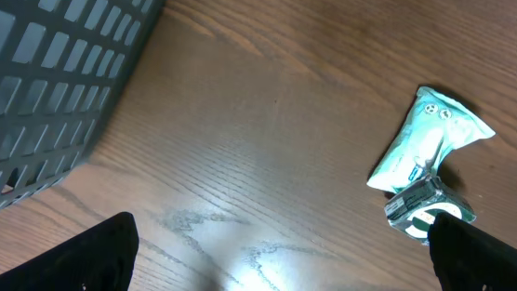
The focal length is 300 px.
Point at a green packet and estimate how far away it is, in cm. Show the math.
Position in the image: (428, 198)
Opposite edges: (397, 229), (457, 193)
Apparent size = sqrt((457 - 397)**2 + (229 - 193)**2) = 70 px
True size ~ 6.9 cm
Distance = focal length * true size / apparent size = 300 * 6.9 / 70 = 29.6 cm
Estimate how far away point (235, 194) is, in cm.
34.4
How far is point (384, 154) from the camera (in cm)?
33.9
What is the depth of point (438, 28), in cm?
33.6
